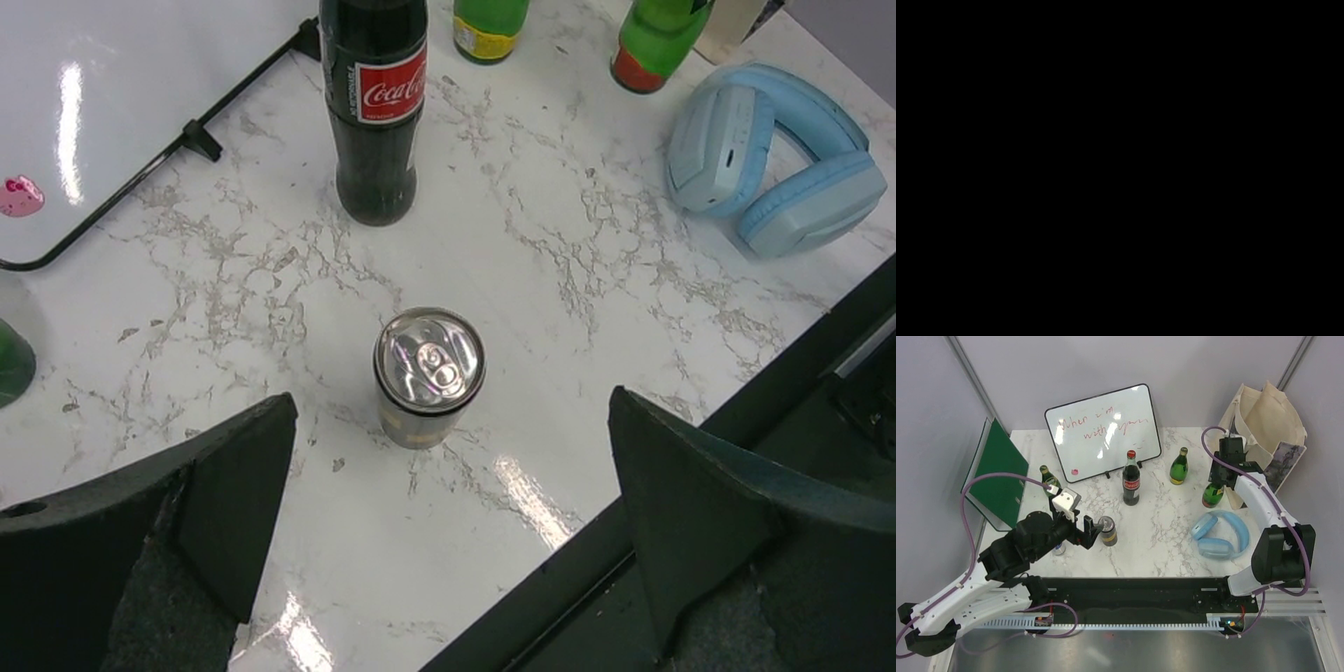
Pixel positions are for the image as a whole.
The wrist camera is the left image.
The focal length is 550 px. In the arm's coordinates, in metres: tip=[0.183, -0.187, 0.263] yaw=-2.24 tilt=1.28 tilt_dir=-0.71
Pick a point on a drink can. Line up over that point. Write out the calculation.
Drink can: pixel (430, 375)
Going straight down, the gripper lands at: (410, 503)
Gap right in the image ≈ 0.002 m
Gap up in the image ≈ 0.045 m
Image right, in the arm's axes = (cos(yaw), sin(yaw)) = (cos(-2.24), sin(-2.24)) = (-0.620, -0.784)
Image up, in the arm's axes = (-sin(yaw), cos(yaw)) = (0.784, -0.620)
Move = gap right * image right + gap up * image up = 0.002 * (-0.620, -0.784) + 0.045 * (0.784, -0.620) = (0.034, -0.029) m
Goal = tip + move = (0.183, -0.187) + (0.034, -0.029) = (0.217, -0.216) m
Distance to move = sqrt(0.034^2 + (-0.029)^2) = 0.045 m
Lined up before the move (within 0.02 m)? 0.045 >= 0.02, so no
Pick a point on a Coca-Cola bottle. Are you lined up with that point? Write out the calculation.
Coca-Cola bottle: pixel (375, 105)
Going straight down, the gripper lands at: (410, 503)
Gap right in the image ≈ -0.033 m
Gap up in the image ≈ 0.214 m
Image right, in the arm's axes = (cos(yaw), sin(yaw)) = (cos(-2.24), sin(-2.24)) = (-0.620, -0.784)
Image up, in the arm's axes = (-sin(yaw), cos(yaw)) = (0.784, -0.620)
Move = gap right * image right + gap up * image up = -0.033 * (-0.620, -0.784) + 0.214 * (0.784, -0.620) = (0.188, -0.107) m
Goal = tip + move = (0.183, -0.187) + (0.188, -0.107) = (0.371, -0.294) m
Distance to move = sqrt(0.188^2 + (-0.107)^2) = 0.216 m
Lined up (within 0.02 m)? 0.216 >= 0.02, so no
